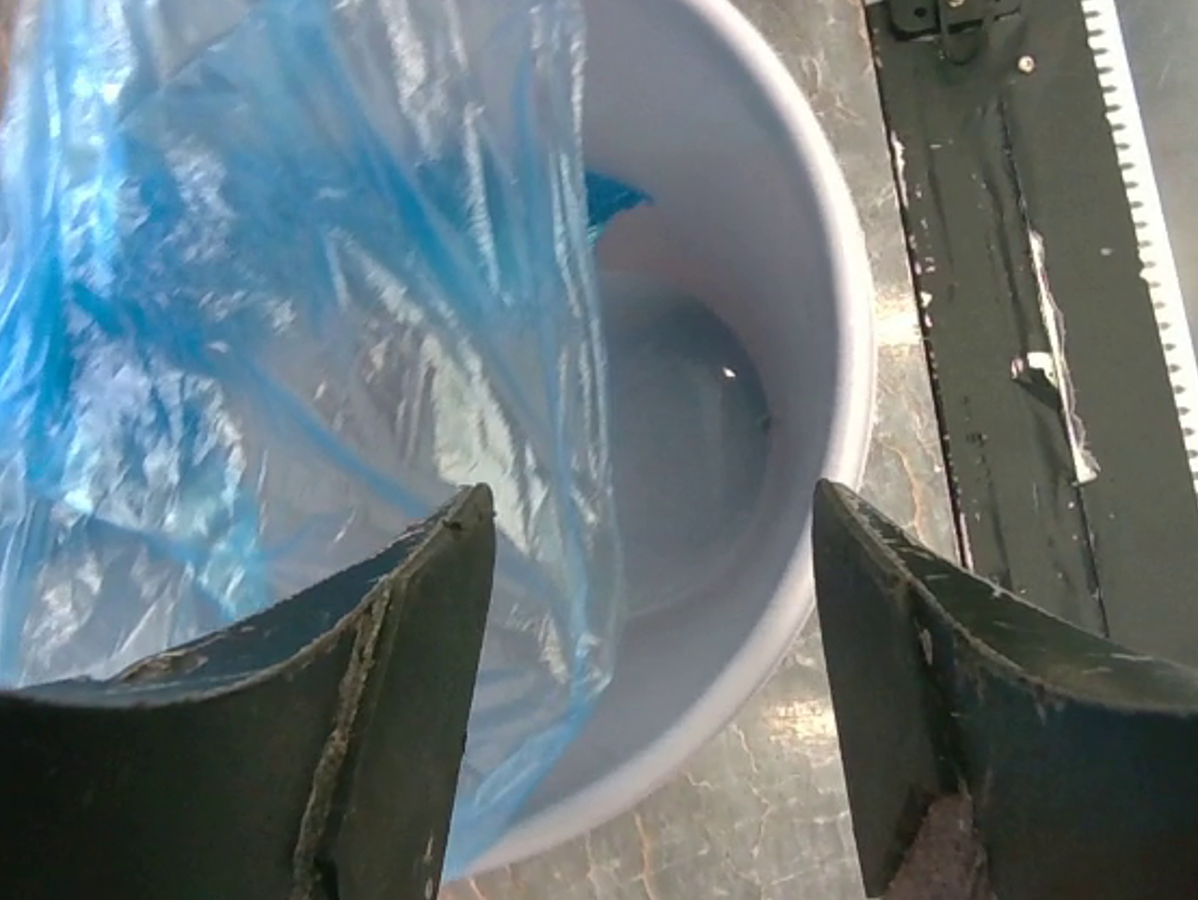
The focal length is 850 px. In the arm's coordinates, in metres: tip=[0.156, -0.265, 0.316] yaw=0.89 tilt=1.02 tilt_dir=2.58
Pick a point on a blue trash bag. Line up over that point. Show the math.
Blue trash bag: pixel (275, 286)
Where the gripper would land: (769, 518)
Offset right in the picture ~ -0.103 m
Offset up in the picture ~ 0.057 m
Picture right, in the arm's axes = (cos(yaw), sin(yaw)) = (cos(0.89), sin(0.89)) = (0.629, 0.777)
Picture up, in the arm's axes = (-sin(yaw), cos(yaw)) = (-0.777, 0.629)
Move = offset right * picture right + offset up * picture up = -0.103 * (0.629, 0.777) + 0.057 * (-0.777, 0.629) = (-0.109, -0.044) m
Goal = tip + move = (0.156, -0.265) + (-0.109, -0.044) = (0.047, -0.309) m
Distance to move = sqrt((-0.109)**2 + (-0.044)**2) = 0.118 m
Lined up before moving (within 0.02 m)? 0.118 >= 0.02, so no
